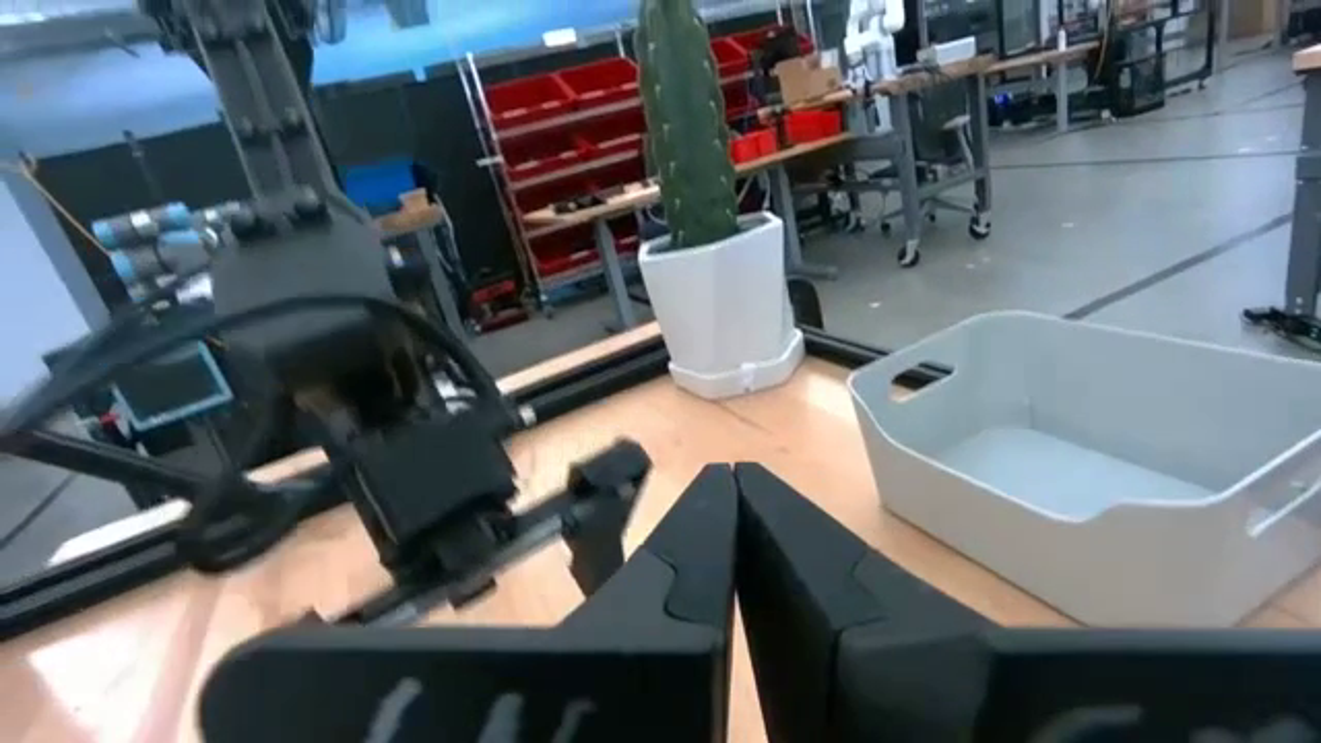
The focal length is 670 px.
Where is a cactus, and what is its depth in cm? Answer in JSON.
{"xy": [671, 42], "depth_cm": 53.2}
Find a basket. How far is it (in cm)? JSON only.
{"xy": [1103, 461], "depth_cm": 38.2}
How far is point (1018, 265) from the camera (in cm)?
317.0
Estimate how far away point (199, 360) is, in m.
2.173
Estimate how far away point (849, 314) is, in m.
3.098
